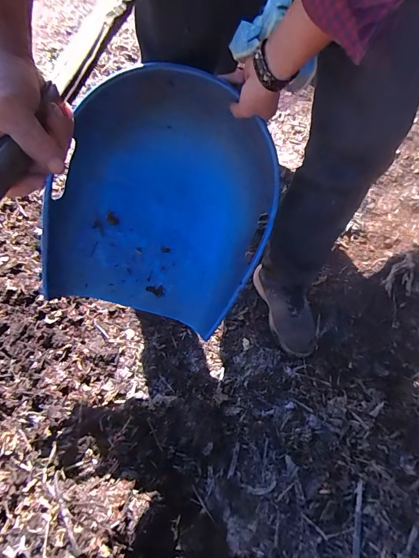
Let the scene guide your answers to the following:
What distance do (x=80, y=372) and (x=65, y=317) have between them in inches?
6.34

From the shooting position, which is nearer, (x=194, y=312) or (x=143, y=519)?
(x=143, y=519)

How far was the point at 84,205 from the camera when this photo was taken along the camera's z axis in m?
0.605

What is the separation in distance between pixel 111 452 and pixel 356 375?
49.2 centimetres

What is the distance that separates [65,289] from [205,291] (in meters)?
0.268

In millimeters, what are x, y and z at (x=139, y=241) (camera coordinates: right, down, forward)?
(-139, -74, 675)

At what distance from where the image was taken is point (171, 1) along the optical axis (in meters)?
0.470

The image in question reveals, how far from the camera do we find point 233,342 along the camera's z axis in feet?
2.539

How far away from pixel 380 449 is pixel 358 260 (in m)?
0.486

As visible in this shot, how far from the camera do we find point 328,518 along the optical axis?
477 millimetres

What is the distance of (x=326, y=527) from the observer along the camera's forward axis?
47.0cm

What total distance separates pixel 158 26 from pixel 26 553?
740 mm

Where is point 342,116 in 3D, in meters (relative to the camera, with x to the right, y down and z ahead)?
(0.185, -0.225, 0.473)

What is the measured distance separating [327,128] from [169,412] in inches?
21.27

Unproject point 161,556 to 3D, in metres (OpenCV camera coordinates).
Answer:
(-0.069, 0.400, 0.491)

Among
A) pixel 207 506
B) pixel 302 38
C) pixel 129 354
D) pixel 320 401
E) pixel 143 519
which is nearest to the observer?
pixel 302 38

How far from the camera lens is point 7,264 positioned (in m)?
0.918

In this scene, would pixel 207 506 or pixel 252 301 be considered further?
pixel 252 301

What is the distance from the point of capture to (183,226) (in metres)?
0.690

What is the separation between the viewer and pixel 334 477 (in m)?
0.516

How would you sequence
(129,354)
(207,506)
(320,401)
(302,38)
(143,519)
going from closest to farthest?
(302,38), (143,519), (207,506), (320,401), (129,354)

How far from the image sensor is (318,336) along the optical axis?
0.775 meters
